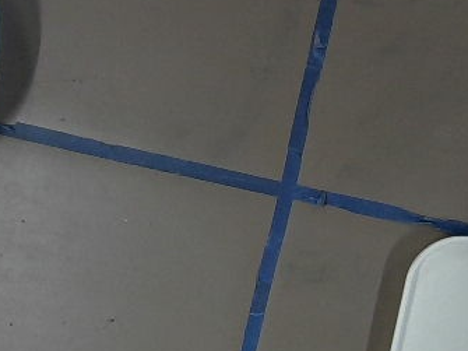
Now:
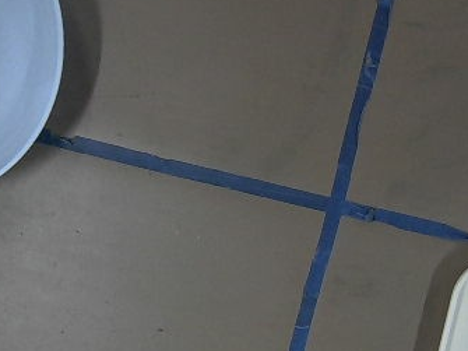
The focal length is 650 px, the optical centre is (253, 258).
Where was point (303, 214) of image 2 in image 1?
[255, 199]
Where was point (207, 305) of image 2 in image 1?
[159, 294]
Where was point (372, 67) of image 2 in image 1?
[320, 48]
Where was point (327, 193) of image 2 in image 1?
[278, 177]
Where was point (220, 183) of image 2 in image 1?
[168, 169]
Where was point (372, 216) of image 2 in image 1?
[324, 200]
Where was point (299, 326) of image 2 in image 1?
[253, 313]
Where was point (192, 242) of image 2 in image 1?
[141, 230]
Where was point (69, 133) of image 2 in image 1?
[10, 119]
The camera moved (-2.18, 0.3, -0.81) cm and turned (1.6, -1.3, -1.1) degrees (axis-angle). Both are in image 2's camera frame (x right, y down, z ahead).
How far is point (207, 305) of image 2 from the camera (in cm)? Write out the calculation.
In image 1: (159, 294)
Lens distortion: small
Without the rotation = (159, 294) rotated by (-1.6, 1.3, 1.1) degrees = (173, 310)
Disparity in x = 173 - 207 = -34 px
Pixels from centre = 173 - 253 = -80 px
Depth = (focal length * move right - pixels from centre * move ahead) / disparity = (650 * (-2.18) - (-80) * (-0.81)) / (-34) = (-1417 - 64.8) / (-34) = -1481.8 / (-34) = 43.6 cm
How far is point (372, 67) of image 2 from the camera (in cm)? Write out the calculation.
In image 1: (320, 48)
Lens distortion: small
Without the rotation = (320, 48) rotated by (-1.6, 1.3, 1.1) degrees = (338, 69)
Disparity in x = 338 - 372 = -34 px
Pixels from centre = 338 - 253 = 85 px
Depth = (focal length * move right - pixels from centre * move ahead) / disparity = (650 * (-2.18) - 85 * (-0.81)) / (-34) = (-1417 - (-68.85)) / (-34) = -1348.15 / (-34) = 39.7 cm
